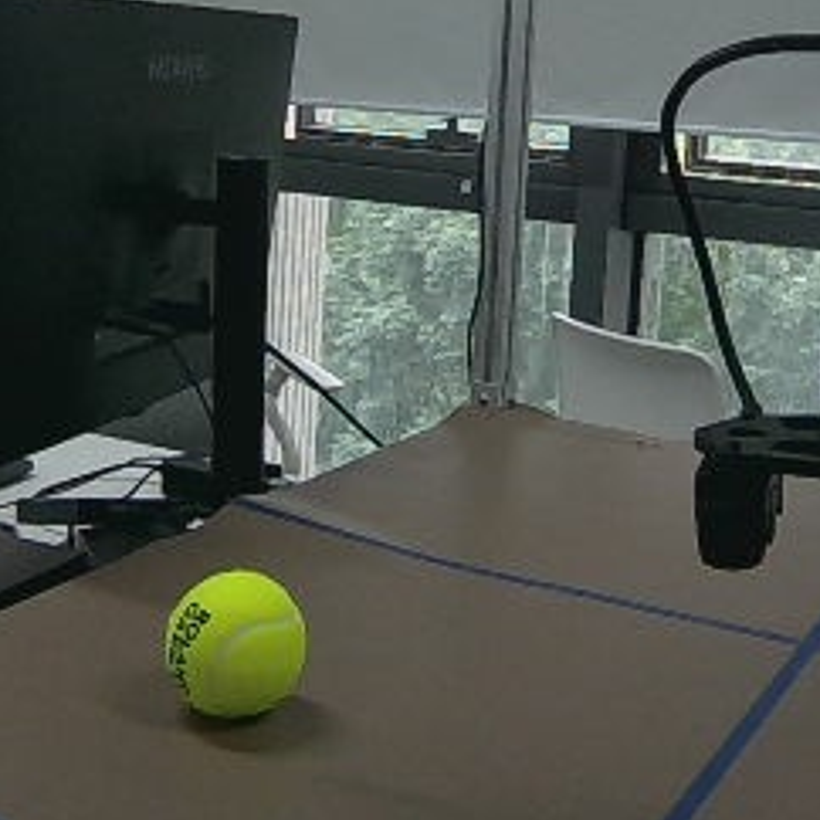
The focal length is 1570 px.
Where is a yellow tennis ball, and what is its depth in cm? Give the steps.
Position in the image: (238, 635)
Opposite edges: (237, 570), (237, 716)
Span in the image = 716 - 570 = 146 px
Actual span ≈ 6.7 cm
Distance = focal length × actual span / span in the image = 1570 × 6.7 / 146 = 72.0 cm
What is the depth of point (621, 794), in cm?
70.4
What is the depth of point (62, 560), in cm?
106.2
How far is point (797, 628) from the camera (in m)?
0.920
